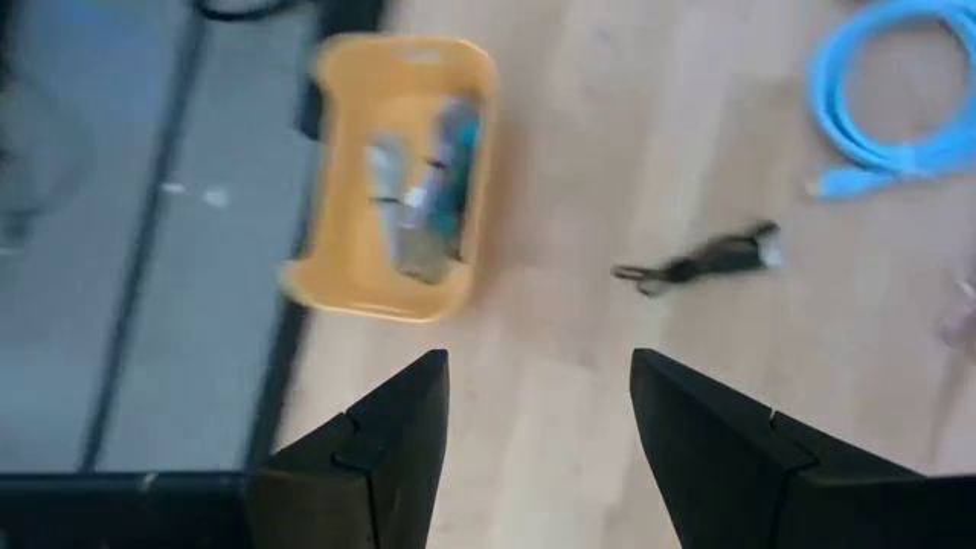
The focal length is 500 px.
Prompt: Could you tell me the side and height adjustment to line the gripper up with the orange-yellow bin at pixel 388,77? Use centimeters. Format: JSON Count right and down as positive.
Response: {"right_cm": -9.8, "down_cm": -7.4}

